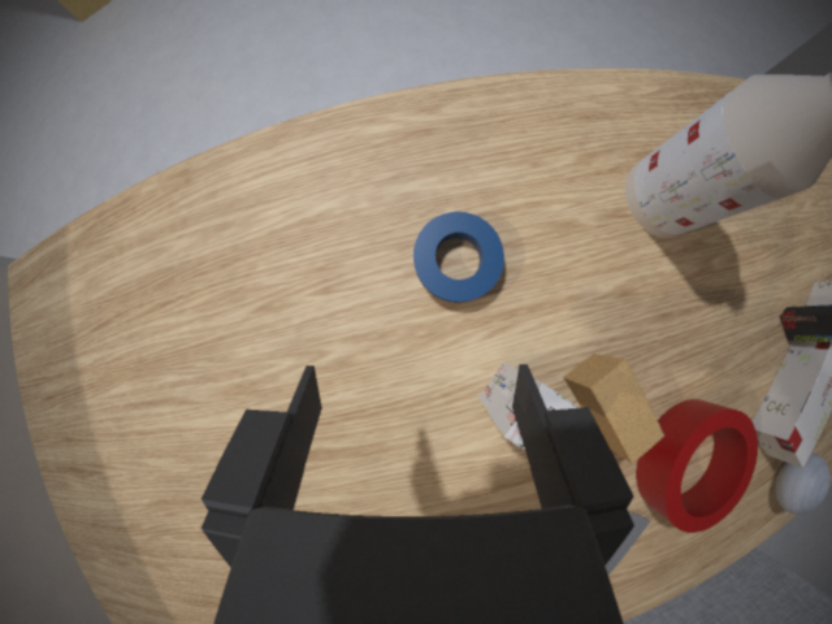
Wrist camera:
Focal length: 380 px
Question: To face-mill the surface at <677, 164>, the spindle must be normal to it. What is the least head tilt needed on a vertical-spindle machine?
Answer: around 90°

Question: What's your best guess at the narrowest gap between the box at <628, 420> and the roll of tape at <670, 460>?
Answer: around 0.024 m

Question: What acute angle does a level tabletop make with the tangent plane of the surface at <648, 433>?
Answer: around 0°

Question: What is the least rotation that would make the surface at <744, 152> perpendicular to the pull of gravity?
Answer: around 90°

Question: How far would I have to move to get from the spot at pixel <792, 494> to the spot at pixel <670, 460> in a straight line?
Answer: around 0.204 m

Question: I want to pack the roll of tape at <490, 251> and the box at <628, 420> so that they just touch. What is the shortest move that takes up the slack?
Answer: around 0.086 m

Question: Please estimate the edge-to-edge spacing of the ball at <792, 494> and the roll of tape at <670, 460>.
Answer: around 0.096 m

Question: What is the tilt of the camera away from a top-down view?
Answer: around 2°

